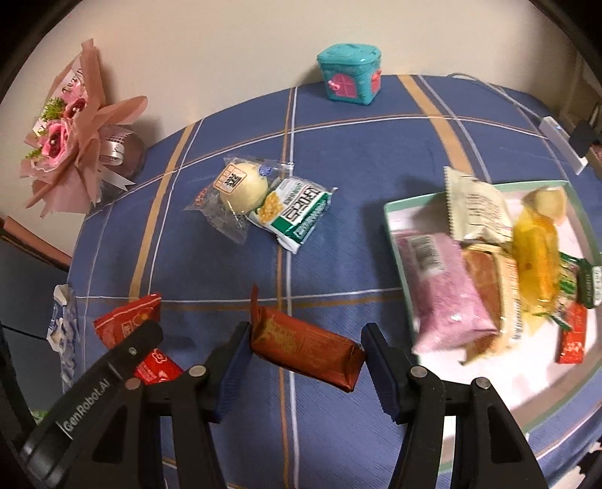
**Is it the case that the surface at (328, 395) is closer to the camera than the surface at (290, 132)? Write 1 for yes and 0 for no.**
1

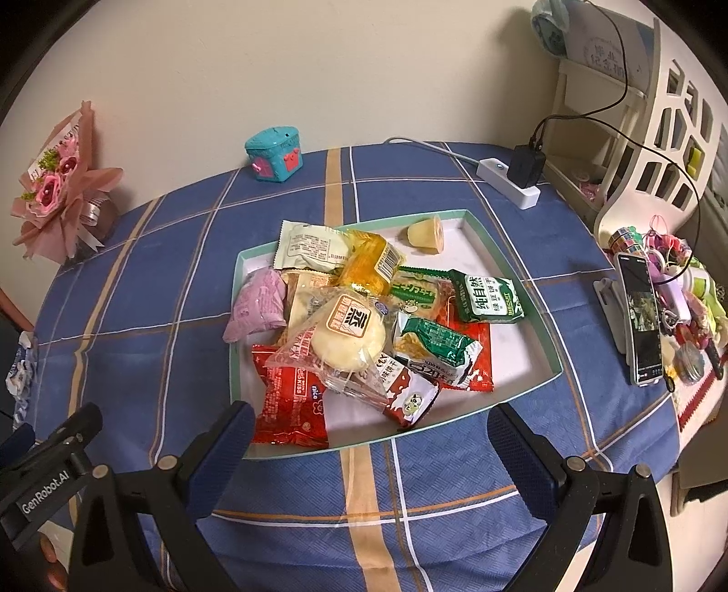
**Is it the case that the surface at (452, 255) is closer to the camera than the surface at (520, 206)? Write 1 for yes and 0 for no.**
1

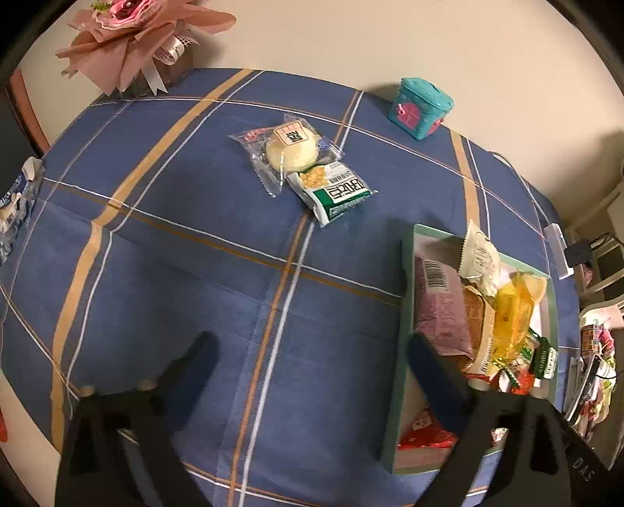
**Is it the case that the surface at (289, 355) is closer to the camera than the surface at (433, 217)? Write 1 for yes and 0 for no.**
1

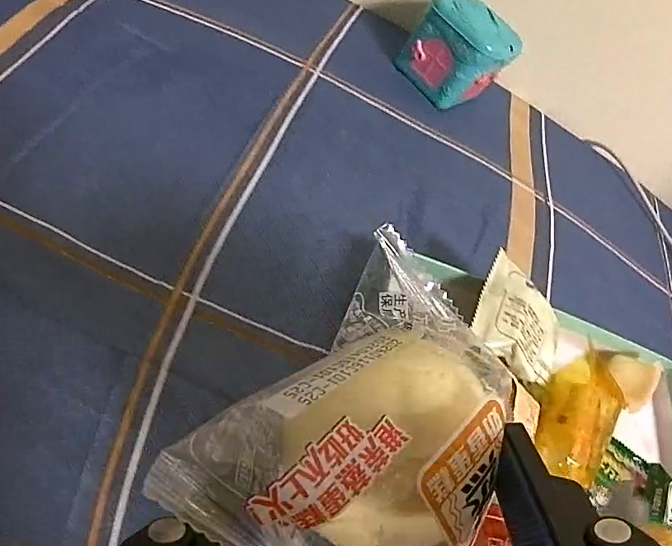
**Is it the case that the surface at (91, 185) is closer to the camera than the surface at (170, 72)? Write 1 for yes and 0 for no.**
1

